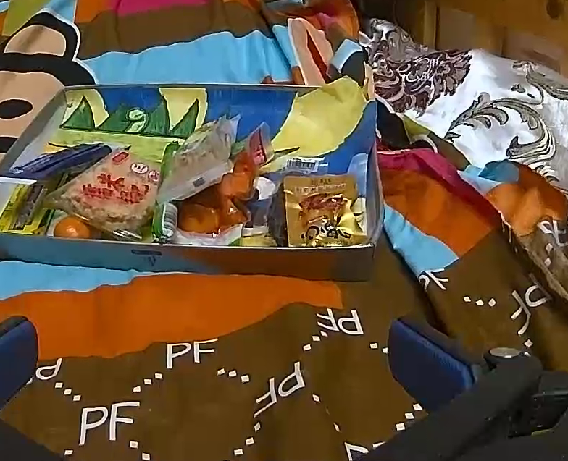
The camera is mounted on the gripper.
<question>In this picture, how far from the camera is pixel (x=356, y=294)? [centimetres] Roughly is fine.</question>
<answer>It's 37 centimetres away.</answer>
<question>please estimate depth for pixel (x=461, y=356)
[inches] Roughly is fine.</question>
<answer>Looks like 4 inches.</answer>
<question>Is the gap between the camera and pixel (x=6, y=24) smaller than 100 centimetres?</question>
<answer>Yes.</answer>
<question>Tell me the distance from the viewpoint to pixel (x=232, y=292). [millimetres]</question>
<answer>The camera is 376 millimetres from pixel (x=232, y=292).</answer>
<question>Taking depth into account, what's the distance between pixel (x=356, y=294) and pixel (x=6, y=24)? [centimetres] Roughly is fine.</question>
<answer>Looks like 57 centimetres.</answer>
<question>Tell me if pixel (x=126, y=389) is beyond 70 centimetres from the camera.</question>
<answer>No.</answer>
